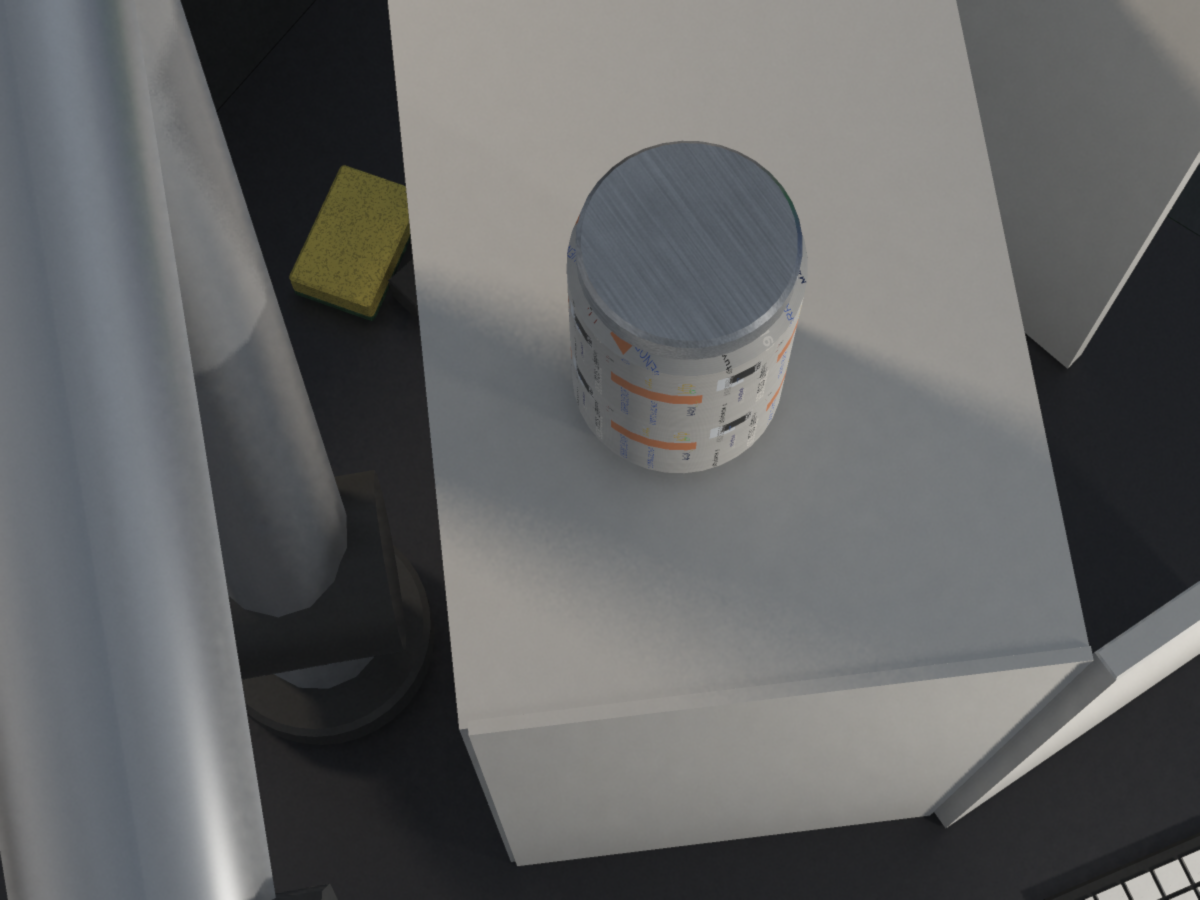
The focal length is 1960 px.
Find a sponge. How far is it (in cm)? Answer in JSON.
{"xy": [354, 244], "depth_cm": 128.6}
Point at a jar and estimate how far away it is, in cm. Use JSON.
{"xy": [683, 304], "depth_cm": 68.8}
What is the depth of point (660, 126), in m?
0.865
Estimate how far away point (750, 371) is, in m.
0.715
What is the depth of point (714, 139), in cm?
86.3
